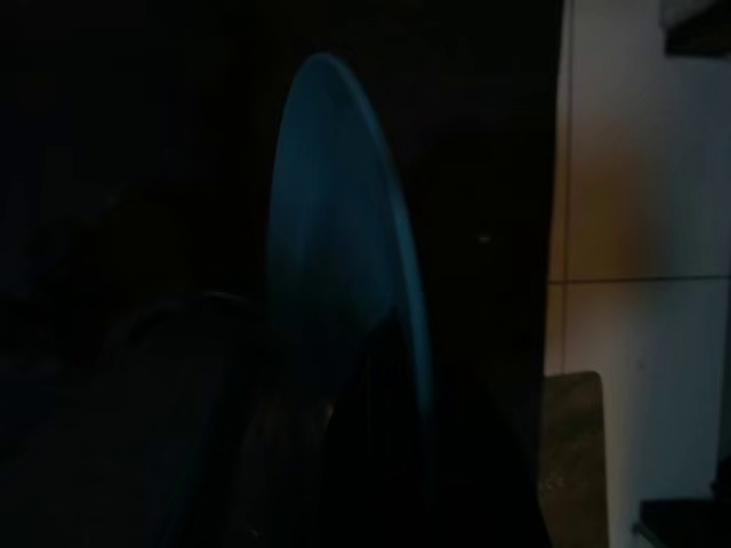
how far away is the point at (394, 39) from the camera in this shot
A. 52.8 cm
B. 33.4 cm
A
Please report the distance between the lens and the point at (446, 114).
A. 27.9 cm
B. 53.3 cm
B
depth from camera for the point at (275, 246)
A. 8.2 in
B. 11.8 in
A
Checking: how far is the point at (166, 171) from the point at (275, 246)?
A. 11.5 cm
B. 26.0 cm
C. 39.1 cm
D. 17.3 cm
C
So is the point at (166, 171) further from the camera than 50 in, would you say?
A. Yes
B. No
B
